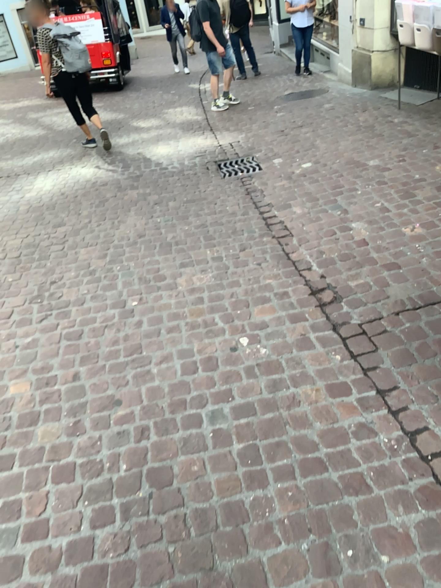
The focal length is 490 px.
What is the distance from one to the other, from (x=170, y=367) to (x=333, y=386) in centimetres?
72

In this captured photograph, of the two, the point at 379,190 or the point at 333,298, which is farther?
the point at 379,190

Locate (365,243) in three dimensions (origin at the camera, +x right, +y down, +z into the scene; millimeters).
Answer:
(862, -261, 2904)

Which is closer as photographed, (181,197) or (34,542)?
(34,542)

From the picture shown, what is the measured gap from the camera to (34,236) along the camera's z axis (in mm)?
3619

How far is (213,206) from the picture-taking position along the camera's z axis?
12.2ft

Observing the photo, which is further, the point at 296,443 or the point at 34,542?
the point at 296,443

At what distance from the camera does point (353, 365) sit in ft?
6.81

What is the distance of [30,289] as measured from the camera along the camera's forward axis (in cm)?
294

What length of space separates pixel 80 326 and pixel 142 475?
1047 millimetres

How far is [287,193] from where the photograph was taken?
3.76 metres

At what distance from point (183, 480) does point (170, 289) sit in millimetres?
1271

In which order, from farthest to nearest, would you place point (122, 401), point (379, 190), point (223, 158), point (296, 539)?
point (223, 158)
point (379, 190)
point (122, 401)
point (296, 539)

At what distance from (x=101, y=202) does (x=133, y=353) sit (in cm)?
210

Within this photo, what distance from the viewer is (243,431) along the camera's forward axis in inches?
72.6

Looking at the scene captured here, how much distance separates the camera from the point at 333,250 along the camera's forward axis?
2.92m

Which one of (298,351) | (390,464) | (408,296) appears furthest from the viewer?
(408,296)

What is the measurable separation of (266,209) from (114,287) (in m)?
1.32

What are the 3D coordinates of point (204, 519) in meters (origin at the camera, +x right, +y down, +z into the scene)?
(-0.05, 0.73, 1.55)

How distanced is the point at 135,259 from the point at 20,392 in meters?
1.20

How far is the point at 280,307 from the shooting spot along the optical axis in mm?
2500

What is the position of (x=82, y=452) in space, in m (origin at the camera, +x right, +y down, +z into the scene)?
(-0.51, 0.62, 1.84)

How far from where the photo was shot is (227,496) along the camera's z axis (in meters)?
1.62
